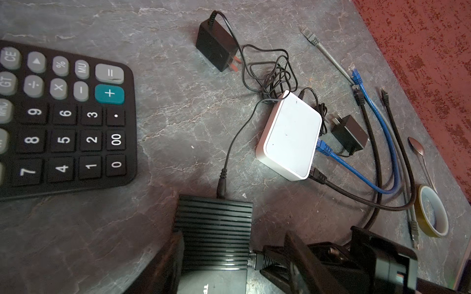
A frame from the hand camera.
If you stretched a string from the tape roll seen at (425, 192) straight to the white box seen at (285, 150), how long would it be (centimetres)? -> 36.3 cm
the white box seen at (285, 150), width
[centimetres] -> 7.4 cm
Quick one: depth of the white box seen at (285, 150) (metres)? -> 0.208 m
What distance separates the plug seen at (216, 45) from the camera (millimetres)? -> 209 mm
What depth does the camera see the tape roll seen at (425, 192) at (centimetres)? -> 33.9 cm
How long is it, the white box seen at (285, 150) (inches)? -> 4.2 in
